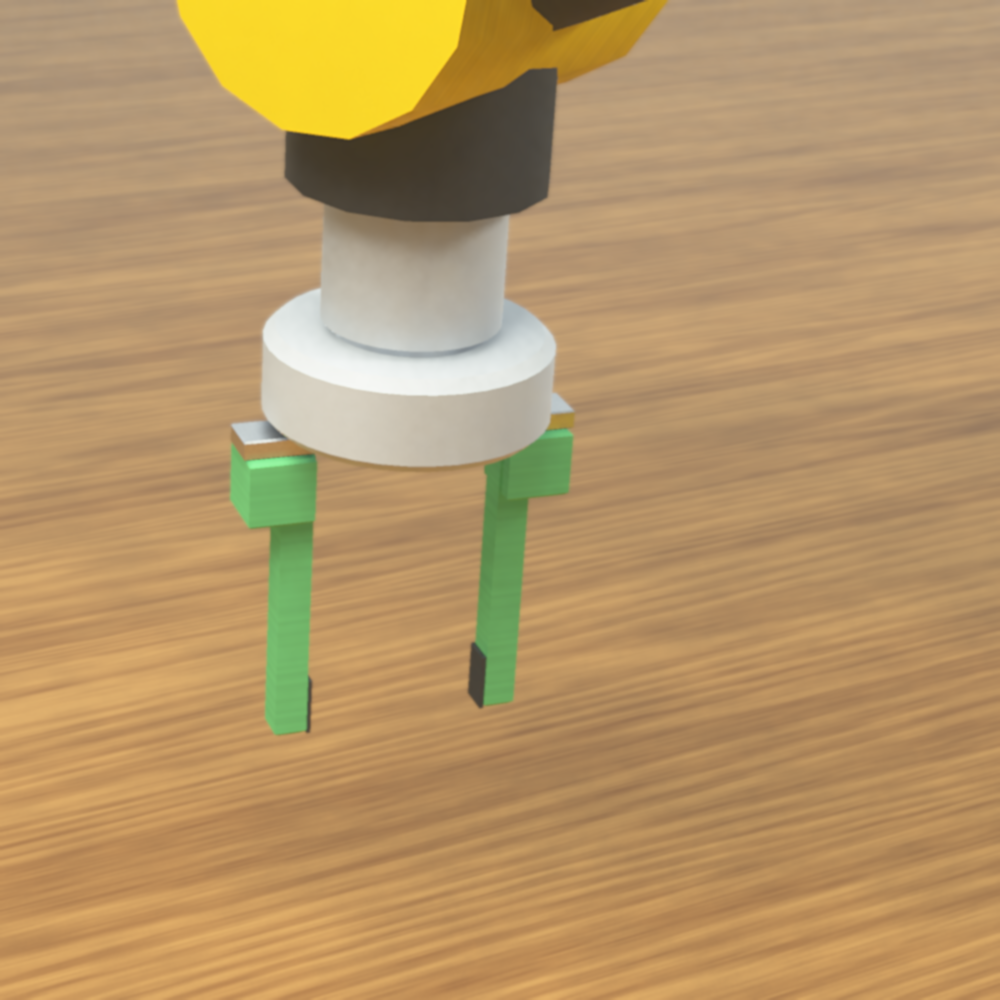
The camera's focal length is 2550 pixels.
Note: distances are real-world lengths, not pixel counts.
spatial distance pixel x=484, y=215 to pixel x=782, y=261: 41.9 inches.
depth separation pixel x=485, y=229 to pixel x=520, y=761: 10.0 inches.
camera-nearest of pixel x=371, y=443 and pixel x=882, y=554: Pixel x=371, y=443.
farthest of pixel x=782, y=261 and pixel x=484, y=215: Pixel x=782, y=261.
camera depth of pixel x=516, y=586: 30.5 inches.
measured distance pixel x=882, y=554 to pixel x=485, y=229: 20.2 inches.
